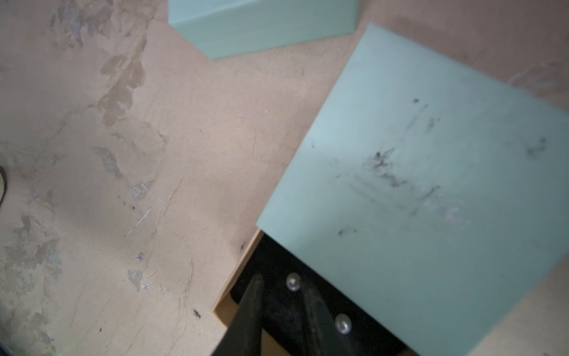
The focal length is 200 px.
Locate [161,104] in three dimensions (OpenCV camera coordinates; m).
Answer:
(-0.091, -0.051, 0.151)

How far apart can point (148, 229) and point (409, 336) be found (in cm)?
17.8

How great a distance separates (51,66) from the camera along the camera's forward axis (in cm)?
18.5

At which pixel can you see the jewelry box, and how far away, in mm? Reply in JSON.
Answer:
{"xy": [415, 154], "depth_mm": 79}

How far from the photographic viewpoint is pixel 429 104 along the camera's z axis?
3.09 inches

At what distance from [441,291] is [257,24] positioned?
5.45 inches

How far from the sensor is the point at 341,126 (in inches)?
3.44

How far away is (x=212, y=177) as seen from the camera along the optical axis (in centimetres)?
14.2

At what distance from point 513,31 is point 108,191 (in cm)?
27.8

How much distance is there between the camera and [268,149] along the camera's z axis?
0.129 metres

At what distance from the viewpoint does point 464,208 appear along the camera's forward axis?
7.4 cm

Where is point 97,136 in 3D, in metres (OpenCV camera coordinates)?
(-0.158, -0.033, 0.172)

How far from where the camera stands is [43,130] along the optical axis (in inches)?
7.61

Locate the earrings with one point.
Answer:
(293, 281)

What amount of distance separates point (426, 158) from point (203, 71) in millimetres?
142

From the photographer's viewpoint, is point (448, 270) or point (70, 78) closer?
point (448, 270)

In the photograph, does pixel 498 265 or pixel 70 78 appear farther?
pixel 70 78

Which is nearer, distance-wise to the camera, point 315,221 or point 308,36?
point 315,221

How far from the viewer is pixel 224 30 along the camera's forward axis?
0.109 meters
